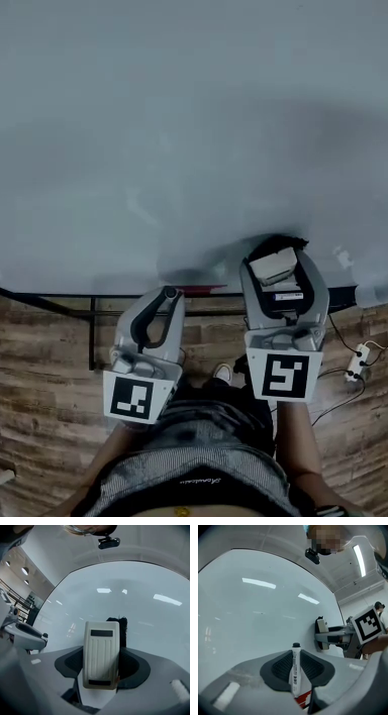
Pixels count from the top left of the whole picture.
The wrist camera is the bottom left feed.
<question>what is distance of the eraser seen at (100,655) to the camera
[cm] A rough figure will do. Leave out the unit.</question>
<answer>7</answer>
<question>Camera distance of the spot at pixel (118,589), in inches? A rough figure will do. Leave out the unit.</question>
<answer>6</answer>
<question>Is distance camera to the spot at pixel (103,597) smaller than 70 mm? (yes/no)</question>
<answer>No.</answer>
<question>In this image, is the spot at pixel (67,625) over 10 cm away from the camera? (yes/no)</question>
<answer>Yes.</answer>
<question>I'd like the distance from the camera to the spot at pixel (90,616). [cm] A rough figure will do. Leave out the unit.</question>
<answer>16</answer>
